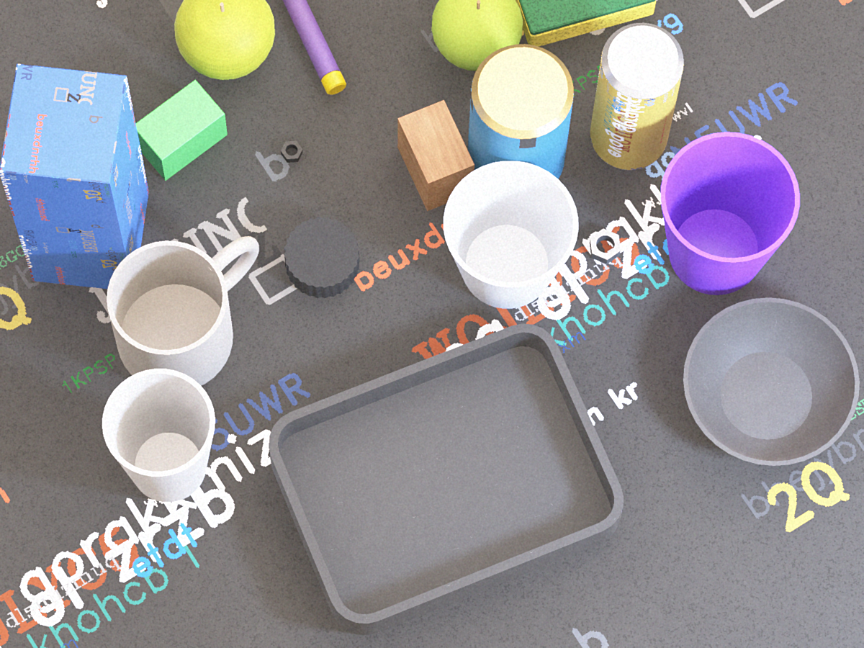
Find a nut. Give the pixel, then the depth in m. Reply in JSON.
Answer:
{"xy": [289, 146], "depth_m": 2.235}

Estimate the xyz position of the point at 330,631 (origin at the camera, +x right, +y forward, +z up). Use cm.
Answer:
(-6.6, 213.2, -19.9)

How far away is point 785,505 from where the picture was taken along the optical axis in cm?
216.3

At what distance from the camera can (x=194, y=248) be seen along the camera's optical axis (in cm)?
213.0

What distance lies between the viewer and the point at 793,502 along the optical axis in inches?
85.17

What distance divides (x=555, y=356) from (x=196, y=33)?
0.324 meters

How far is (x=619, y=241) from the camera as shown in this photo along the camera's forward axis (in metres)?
2.220

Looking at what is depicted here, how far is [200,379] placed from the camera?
2.172 metres

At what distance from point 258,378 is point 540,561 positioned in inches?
8.90

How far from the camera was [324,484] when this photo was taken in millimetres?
2160

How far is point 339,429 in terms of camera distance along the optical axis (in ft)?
7.128

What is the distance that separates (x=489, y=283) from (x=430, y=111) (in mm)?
140

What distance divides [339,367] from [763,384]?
0.281m

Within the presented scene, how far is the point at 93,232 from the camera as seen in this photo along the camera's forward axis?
6.895ft

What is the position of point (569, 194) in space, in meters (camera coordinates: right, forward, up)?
(0.090, 2.144, 0.084)
